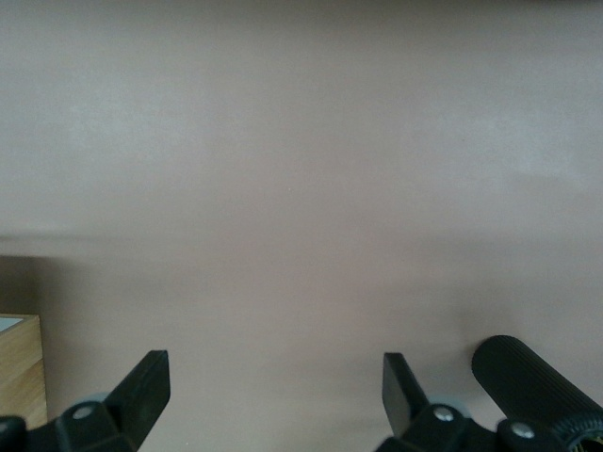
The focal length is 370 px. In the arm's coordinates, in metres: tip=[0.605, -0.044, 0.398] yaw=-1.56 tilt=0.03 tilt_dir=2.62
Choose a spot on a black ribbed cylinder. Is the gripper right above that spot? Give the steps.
Black ribbed cylinder: at (537, 390)
Spot straight below the gripper: (297, 230)
Error right in the picture ≈ 0.300 m
Error up in the picture ≈ -0.185 m
Picture right, in the arm's axes = (cos(yaw), sin(yaw)) = (cos(-1.56), sin(-1.56)) = (0.011, -1.000)
Picture up, in the arm's axes = (-sin(yaw), cos(yaw)) = (1.000, 0.011)
Move = error right * picture right + error up * picture up = 0.300 * (0.011, -1.000) + (-0.185) * (1.000, 0.011) = (-0.182, -0.302) m
New position = tip + move = (0.605, -0.044) + (-0.182, -0.302) = (0.423, -0.346) m
Distance to move = sqrt((-0.182)^2 + (-0.302)^2) = 0.353 m
Lined up (within 0.02 m)? 0.353 >= 0.02, so no
